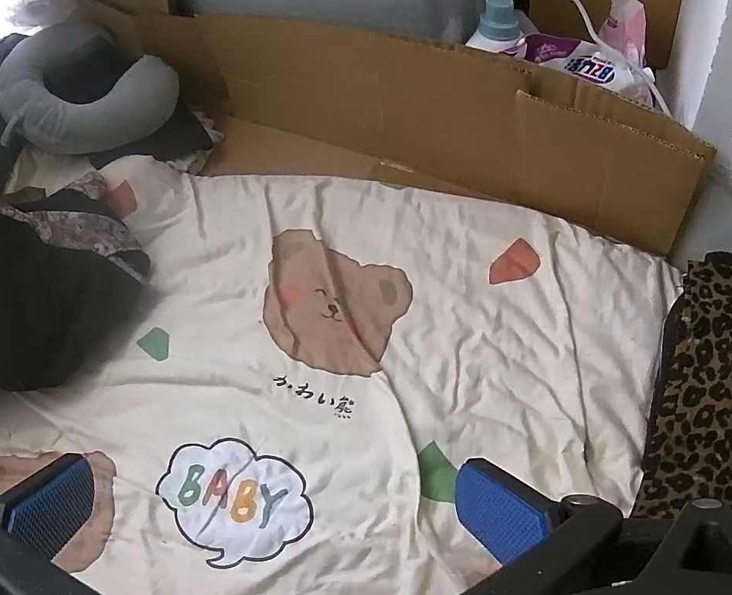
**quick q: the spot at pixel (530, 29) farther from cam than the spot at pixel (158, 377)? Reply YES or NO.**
YES

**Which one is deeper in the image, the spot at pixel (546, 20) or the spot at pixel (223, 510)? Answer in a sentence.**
That would be the spot at pixel (546, 20).

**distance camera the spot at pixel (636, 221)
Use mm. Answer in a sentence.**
That's 674 mm.

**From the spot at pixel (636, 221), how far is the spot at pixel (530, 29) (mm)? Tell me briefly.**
Just about 327 mm.

